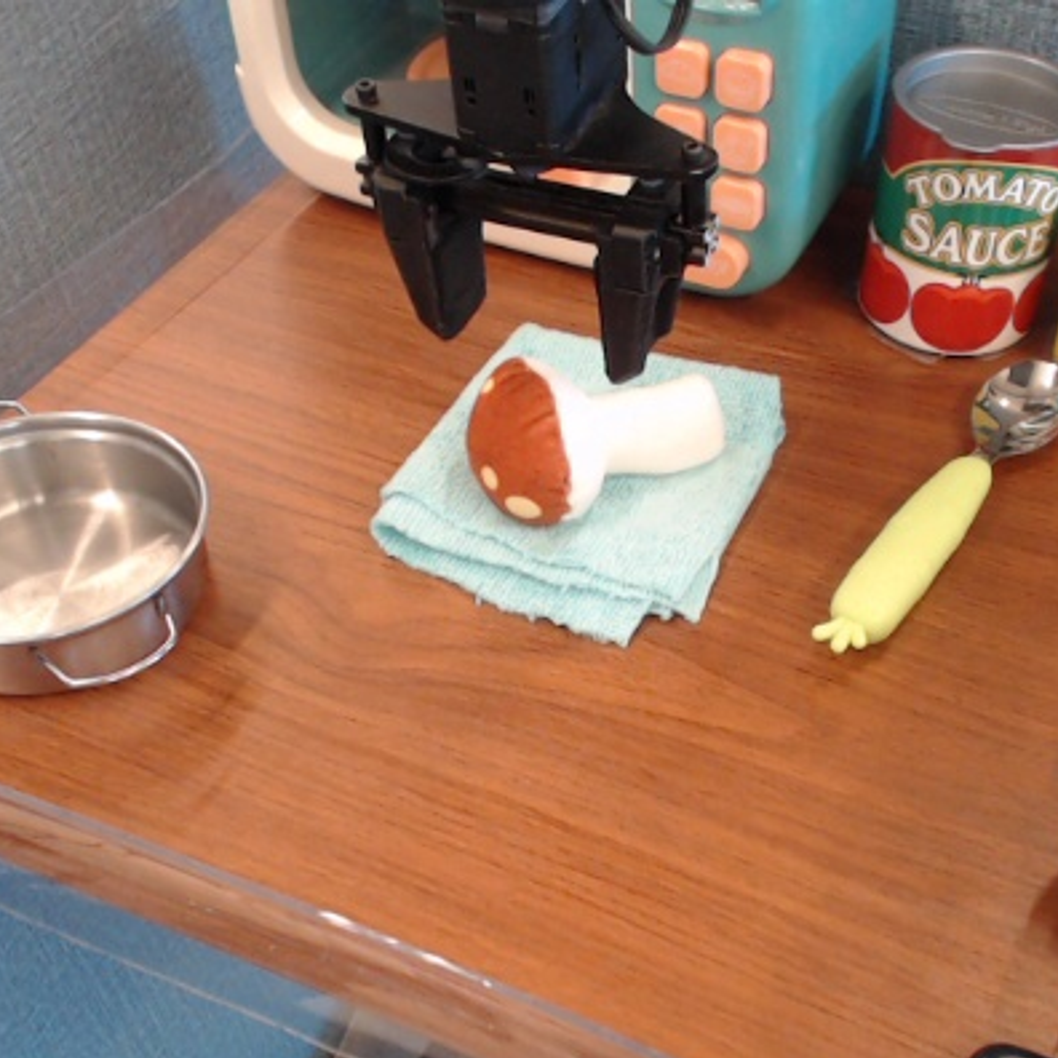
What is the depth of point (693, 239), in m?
0.411
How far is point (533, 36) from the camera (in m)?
0.379
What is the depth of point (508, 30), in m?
0.380
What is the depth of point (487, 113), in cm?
40.0
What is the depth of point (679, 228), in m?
0.412
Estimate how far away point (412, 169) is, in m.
0.427
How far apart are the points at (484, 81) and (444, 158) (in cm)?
4.6
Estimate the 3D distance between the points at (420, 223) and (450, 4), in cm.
7.1
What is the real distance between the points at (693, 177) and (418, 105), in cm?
7.9
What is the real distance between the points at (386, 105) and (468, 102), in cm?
3.3
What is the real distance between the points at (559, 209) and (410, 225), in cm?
4.2
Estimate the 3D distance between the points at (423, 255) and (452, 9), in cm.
8.0
